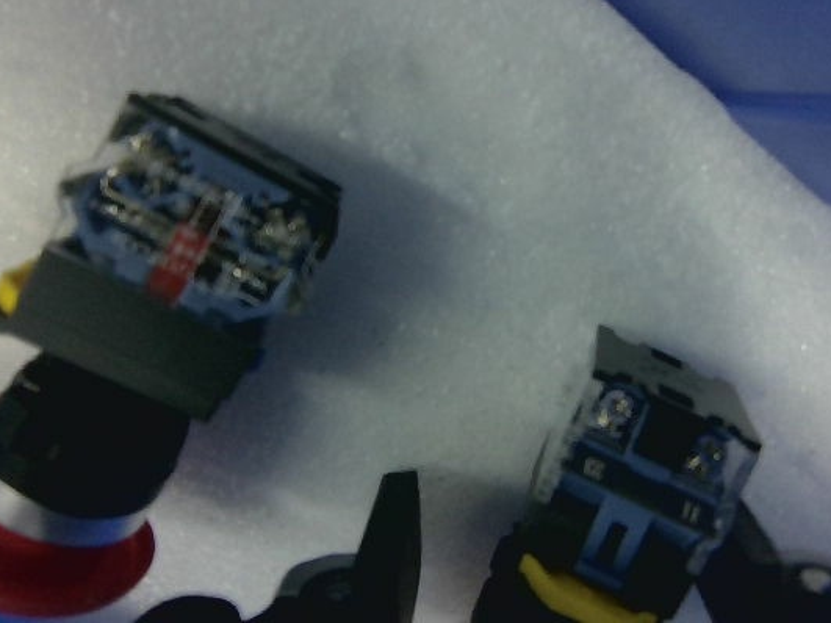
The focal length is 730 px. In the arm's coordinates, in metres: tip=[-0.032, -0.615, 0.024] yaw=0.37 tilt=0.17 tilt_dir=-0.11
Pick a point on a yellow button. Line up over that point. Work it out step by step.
Yellow button: at (639, 498)
Going straight down, the gripper lands at: (548, 510)
Gap right in the picture ≈ 0.008 m
Gap up in the picture ≈ 0.021 m
Picture right, in the arm's axes = (cos(yaw), sin(yaw)) = (cos(0.37), sin(0.37)) = (0.932, 0.362)
Picture up, in the arm's axes = (-sin(yaw), cos(yaw)) = (-0.362, 0.932)
Move = gap right × picture right + gap up × picture up = 0.008 × (0.932, 0.362) + 0.021 × (-0.362, 0.932) = (0.000, 0.022) m
Target = tip + move = (-0.032, -0.615) + (0.000, 0.022) = (-0.032, -0.593) m
Length of the move = √(0.000² + 0.022²) = 0.022 m
Already lined up (within 0.02 m)? 0.022 ≥ 0.02, so no
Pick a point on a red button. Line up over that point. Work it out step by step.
Red button: at (66, 570)
Going straight down, the gripper lands at: (548, 510)
Gap right in the picture ≈ -0.085 m
Gap up in the picture ≈ 0.016 m (measured in the arm's xy plane; from this camera angle, the point appears below the landing spot)
Picture right, in the arm's axes = (cos(yaw), sin(yaw)) = (cos(0.37), sin(0.37)) = (0.932, 0.362)
Picture up, in the arm's axes = (-sin(yaw), cos(yaw)) = (-0.362, 0.932)
Move = gap right × picture right + gap up × picture up = -0.085 × (0.932, 0.362) + 0.016 × (-0.362, 0.932) = (-0.085, -0.016) m
Target = tip + move = (-0.032, -0.615) + (-0.085, -0.016) = (-0.117, -0.631) m
Length of the move = √((-0.085)² + (-0.016)²) = 0.086 m
Already lined up (within 0.02 m)? 0.086 ≥ 0.02, so no
